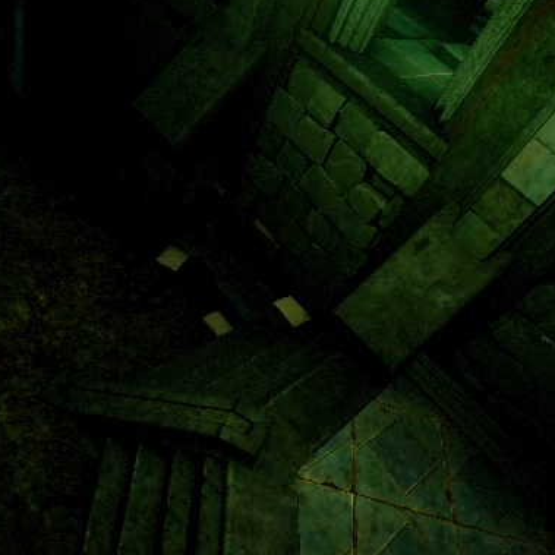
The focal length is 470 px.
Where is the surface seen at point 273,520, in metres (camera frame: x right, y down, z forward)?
(-0.04, 2.18, 4.01)

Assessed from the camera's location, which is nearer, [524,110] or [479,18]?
[524,110]

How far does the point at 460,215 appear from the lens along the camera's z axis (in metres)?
5.14

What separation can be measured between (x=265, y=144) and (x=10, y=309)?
4.03 meters

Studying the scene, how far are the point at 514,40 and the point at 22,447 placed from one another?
6129 millimetres

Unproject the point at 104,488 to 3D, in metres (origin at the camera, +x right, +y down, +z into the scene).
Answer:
(-1.67, 2.04, 4.31)

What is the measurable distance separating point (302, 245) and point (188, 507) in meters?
3.98

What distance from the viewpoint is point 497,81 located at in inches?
188

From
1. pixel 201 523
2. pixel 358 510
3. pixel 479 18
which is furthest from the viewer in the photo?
pixel 479 18

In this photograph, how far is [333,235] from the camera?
21.3 ft

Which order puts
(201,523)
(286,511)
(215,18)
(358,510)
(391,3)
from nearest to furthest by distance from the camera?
1. (201,523)
2. (286,511)
3. (358,510)
4. (391,3)
5. (215,18)

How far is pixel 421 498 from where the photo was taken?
479cm

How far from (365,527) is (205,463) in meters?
1.66

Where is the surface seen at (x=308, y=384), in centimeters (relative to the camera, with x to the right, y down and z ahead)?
(34, 123, 523)

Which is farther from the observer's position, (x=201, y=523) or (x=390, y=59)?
(x=390, y=59)

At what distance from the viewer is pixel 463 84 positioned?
521 cm

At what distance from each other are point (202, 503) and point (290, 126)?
479 centimetres

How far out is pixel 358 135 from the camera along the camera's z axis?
597 cm

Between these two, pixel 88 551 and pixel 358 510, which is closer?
pixel 88 551

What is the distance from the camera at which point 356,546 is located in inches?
164

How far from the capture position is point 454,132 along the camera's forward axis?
5244 mm

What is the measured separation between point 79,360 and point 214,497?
258cm

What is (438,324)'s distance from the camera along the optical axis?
502 cm
